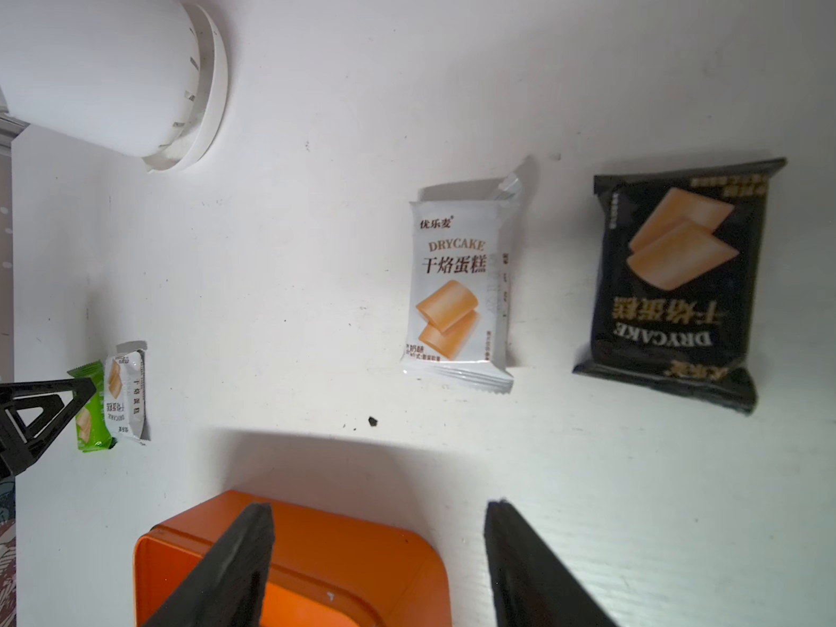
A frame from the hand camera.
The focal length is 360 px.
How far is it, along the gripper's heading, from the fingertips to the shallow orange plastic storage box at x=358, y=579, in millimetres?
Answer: 31
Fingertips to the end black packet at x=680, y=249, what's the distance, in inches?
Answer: 5.2
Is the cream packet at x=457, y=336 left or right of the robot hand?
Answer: right
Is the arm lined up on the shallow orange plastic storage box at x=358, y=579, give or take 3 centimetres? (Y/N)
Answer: N
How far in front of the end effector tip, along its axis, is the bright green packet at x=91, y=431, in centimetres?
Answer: 19.6
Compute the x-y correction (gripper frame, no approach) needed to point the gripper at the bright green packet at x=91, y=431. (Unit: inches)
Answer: left: 10.7, down: 6.2
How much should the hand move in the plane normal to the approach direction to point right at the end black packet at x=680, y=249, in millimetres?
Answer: right: 106, up: 52
